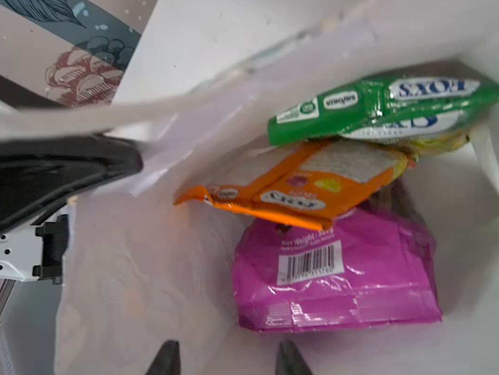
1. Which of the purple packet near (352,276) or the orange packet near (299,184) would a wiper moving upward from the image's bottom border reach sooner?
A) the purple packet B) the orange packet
A
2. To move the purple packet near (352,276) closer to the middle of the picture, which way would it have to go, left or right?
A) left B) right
A
